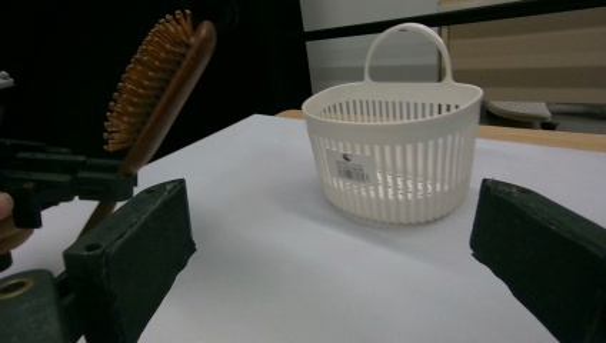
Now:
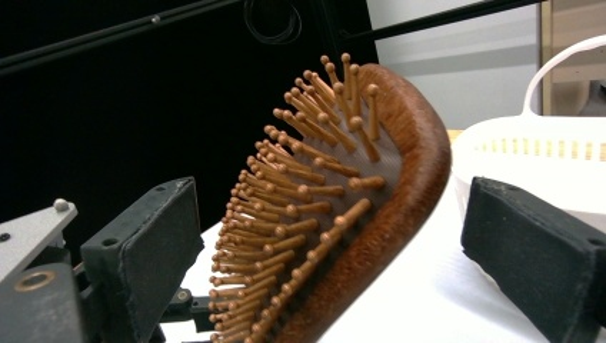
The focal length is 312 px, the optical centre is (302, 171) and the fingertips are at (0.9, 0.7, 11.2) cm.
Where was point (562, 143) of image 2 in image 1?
[388, 103]
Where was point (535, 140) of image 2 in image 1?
[370, 101]
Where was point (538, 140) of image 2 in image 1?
[372, 101]
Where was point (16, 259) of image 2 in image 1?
out of view
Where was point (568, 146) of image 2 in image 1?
[392, 106]
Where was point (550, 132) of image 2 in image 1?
[381, 94]
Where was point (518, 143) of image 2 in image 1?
[356, 104]
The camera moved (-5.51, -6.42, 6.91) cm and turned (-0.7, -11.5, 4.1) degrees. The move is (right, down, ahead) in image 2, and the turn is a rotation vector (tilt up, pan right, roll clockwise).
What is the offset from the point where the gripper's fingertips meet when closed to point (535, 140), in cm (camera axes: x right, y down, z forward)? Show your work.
In image 1: (370, 101)
Lens distortion: small
Without the rotation = (370, 101) rotated by (0.7, 11.5, -4.1) degrees = (434, 85)
Disparity in x = 434 - 535 = -101 px
Pixels from centre = 434 - 302 = 132 px
Depth = (focal length * move right - pixels from centre * move ahead) / disparity = (312 * (-5.51) - 132 * 6.91) / (-101) = (-1719.12 - 912.12) / (-101) = -2631.24 / (-101) = 26.1 cm
Right of the camera ≈ 19.8 cm
Down from the camera ≈ -2.6 cm
Offset = (right, down, depth) - fingertips = (19.8, -2.6, 26.1) - (0.9, 0.7, 11.2) = (18.9, -3.3, 14.9) cm
If I closed now, would that point be between the fingertips? no
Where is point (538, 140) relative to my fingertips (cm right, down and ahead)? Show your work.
In image 1: (372, 101)
Lens distortion: small
Without the rotation = (372, 101) rotated by (0.7, 11.5, -4.1) degrees = (436, 85)
Disparity in x = 436 - 538 = -102 px
Pixels from centre = 436 - 302 = 134 px
Depth = (focal length * move right - pixels from centre * move ahead) / disparity = (312 * (-5.51) - 134 * 6.91) / (-102) = (-1719.12 - 925.94) / (-102) = -2645.06 / (-102) = 25.9 cm
Right of the camera ≈ 19.8 cm
Down from the camera ≈ -2.6 cm
Offset = (right, down, depth) - fingertips = (19.8, -2.6, 25.9) - (0.9, 0.7, 11.2) = (18.9, -3.3, 14.7) cm
If I closed now, would that point be between the fingertips? no
